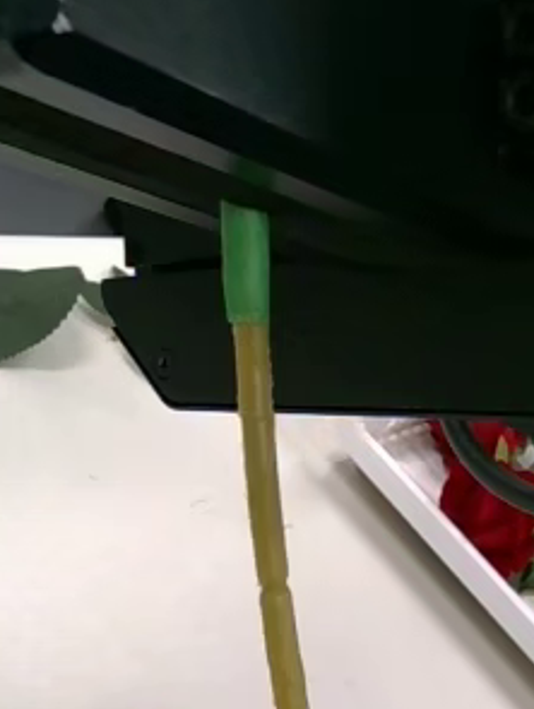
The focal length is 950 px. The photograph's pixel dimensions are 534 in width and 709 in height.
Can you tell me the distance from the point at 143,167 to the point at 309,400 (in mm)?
52

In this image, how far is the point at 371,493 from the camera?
28.20 inches

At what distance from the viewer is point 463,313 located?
0.104 metres

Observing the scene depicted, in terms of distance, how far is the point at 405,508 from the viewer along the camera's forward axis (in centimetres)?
68.0

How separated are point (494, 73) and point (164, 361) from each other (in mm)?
71

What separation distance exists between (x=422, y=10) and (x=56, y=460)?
1.559 feet

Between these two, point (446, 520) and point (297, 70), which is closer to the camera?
point (297, 70)

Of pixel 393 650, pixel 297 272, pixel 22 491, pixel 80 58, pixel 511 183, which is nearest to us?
pixel 80 58

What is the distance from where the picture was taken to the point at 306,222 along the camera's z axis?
0.289 feet

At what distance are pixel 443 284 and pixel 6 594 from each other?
1.257 feet

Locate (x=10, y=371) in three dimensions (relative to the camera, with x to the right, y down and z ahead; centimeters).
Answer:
(-14.9, 1.1, 56.8)

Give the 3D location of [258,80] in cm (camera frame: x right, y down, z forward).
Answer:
(0.0, -2.0, 7.3)

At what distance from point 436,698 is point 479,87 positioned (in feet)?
1.792

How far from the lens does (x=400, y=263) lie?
102 mm

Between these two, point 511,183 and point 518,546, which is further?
point 518,546

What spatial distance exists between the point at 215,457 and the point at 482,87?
0.549 meters

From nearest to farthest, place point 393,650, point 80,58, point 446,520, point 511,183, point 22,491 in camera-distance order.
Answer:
point 80,58 < point 511,183 < point 22,491 < point 393,650 < point 446,520

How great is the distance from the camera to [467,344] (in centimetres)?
10.5

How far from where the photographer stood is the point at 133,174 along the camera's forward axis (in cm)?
8.0

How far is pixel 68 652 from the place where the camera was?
434mm

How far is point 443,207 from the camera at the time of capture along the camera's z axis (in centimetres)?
8.6

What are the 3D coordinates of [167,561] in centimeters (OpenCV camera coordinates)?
(-5.5, 11.6, 52.2)

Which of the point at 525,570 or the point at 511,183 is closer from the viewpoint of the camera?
the point at 511,183
